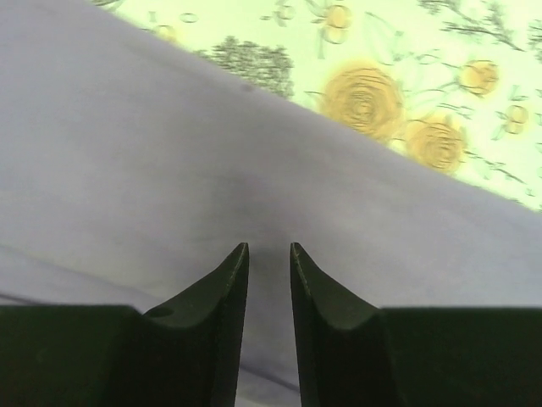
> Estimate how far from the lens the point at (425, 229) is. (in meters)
0.161 meters
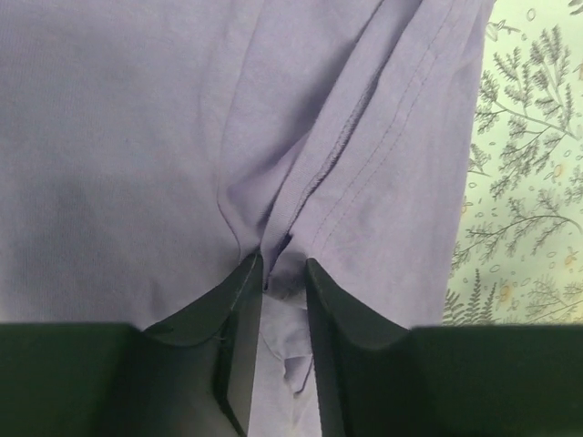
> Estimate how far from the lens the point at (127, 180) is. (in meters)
0.123 meters
